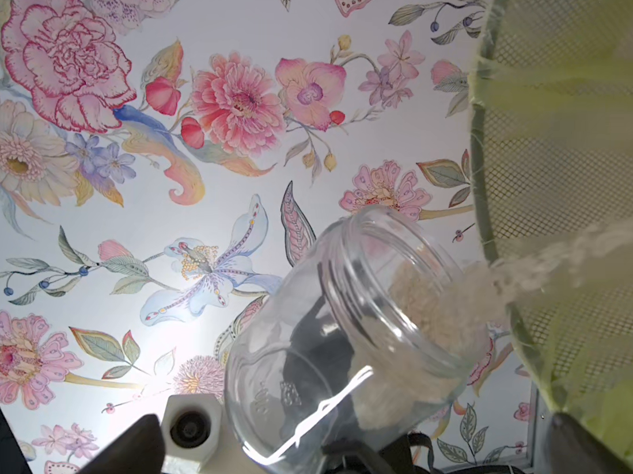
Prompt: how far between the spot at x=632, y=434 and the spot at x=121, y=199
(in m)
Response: Best guess: 0.612 m.

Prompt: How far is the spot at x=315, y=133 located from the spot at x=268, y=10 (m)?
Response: It comes to 0.160 m.

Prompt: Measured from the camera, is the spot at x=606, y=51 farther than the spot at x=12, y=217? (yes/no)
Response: No

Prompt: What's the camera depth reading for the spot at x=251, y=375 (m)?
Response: Maybe 0.158 m.

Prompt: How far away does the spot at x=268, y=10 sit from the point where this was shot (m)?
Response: The camera is 0.508 m from the spot at x=268, y=10.

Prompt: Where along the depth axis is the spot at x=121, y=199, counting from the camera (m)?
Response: 0.588 m.

